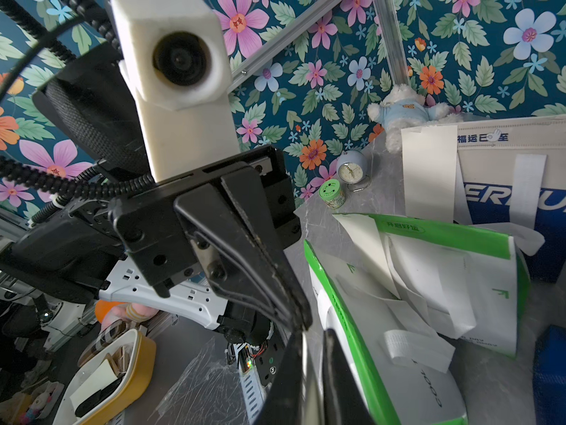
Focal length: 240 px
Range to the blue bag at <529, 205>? ~25.5 centimetres.
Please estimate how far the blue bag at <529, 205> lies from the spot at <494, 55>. ~42.7 centimetres.
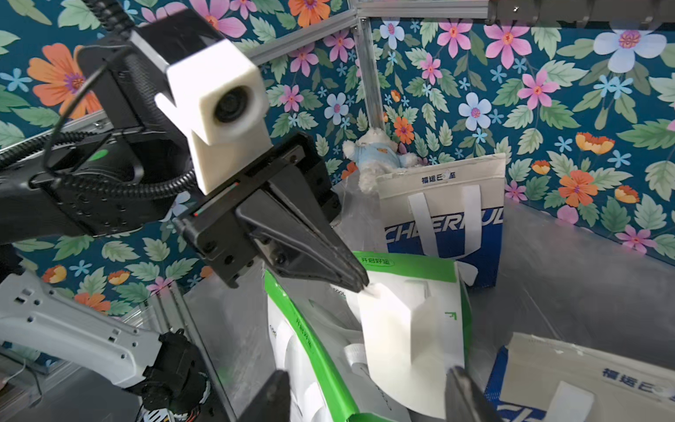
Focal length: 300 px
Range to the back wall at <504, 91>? ~59.0 centimetres.
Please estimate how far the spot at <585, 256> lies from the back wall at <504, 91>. ~34.9 centimetres.
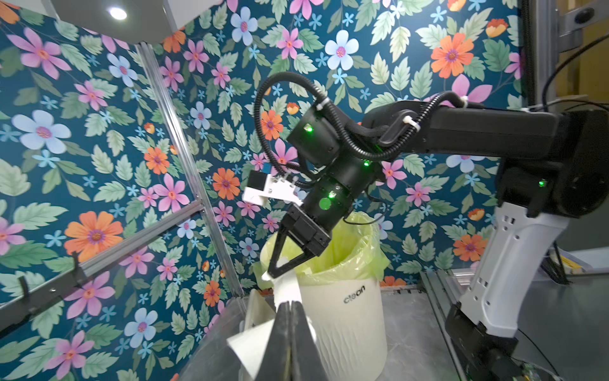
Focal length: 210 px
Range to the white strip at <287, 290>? ~29.4 centimetres.
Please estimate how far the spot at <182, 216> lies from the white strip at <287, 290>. ~57.9 centimetres.
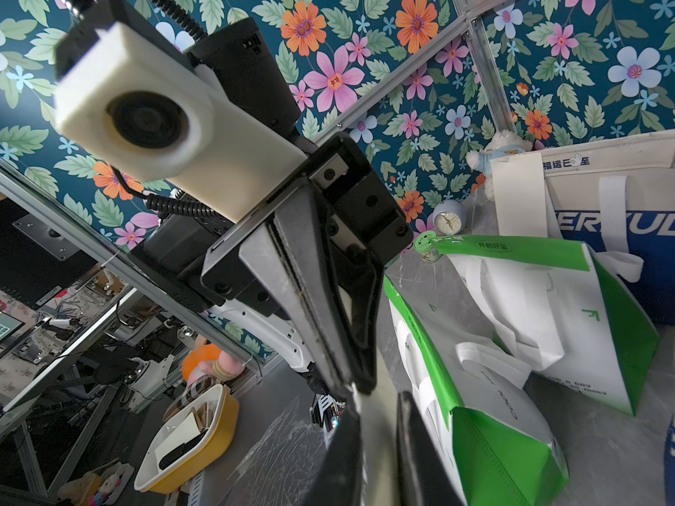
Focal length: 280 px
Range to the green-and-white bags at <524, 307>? ~29.2 centimetres.
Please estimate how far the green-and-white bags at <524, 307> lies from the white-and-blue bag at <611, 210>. ~15.3 centimetres.
